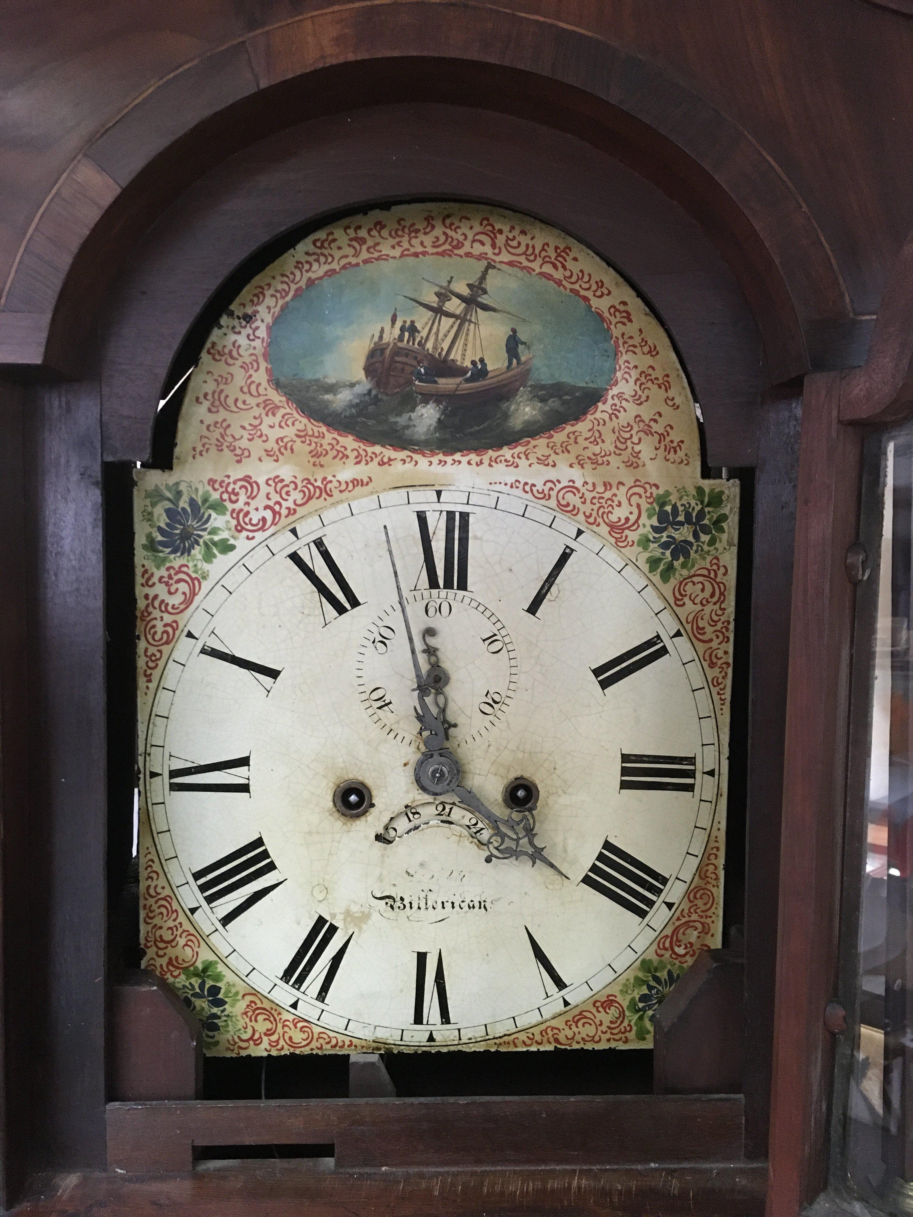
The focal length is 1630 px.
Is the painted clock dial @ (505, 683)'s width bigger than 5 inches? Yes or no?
yes

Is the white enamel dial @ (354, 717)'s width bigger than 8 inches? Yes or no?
yes

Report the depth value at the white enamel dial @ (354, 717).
32.7 inches

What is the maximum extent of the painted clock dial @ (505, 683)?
17.1 inches

